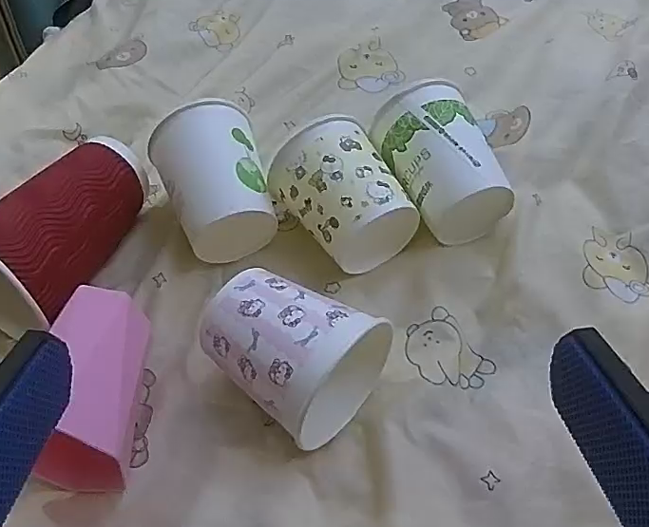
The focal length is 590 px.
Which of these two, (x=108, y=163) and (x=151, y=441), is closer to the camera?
(x=151, y=441)

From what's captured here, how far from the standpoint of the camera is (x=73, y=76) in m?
0.46

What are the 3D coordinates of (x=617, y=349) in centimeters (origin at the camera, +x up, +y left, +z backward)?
(-5.1, -15.7, -28.7)

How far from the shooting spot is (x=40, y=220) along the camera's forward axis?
0.995ft

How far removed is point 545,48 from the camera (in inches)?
17.71

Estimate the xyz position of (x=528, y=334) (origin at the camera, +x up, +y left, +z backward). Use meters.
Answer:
(-0.041, -0.109, -0.301)

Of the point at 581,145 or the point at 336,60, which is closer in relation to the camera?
the point at 581,145

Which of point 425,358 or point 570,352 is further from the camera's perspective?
point 425,358

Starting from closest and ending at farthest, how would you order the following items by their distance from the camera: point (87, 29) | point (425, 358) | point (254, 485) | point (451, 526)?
point (451, 526) → point (254, 485) → point (425, 358) → point (87, 29)

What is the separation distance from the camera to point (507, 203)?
328 millimetres

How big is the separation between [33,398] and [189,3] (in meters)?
0.53

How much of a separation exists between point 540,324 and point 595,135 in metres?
0.16

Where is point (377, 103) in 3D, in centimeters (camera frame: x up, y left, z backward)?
(12.3, -4.2, -44.0)

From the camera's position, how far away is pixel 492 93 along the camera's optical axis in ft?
1.39

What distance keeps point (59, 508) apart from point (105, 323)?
10.0 cm

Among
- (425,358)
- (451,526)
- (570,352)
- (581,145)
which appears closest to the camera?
(570,352)

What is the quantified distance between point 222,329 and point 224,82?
28.4cm

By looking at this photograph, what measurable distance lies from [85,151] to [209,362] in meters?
0.16

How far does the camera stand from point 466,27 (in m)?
0.49

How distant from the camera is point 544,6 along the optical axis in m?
0.51

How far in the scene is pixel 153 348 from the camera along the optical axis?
0.32 meters

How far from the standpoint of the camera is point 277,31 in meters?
0.53

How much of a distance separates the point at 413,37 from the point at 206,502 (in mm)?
418
